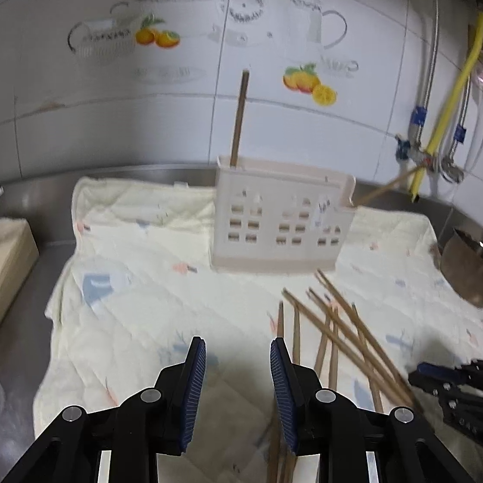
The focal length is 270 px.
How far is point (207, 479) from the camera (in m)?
0.160
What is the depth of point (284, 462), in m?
0.177
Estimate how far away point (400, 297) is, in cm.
36.8
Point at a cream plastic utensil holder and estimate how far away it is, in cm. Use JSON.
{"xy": [282, 216], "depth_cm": 31.6}
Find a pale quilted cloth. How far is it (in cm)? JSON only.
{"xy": [138, 286], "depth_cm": 31.3}
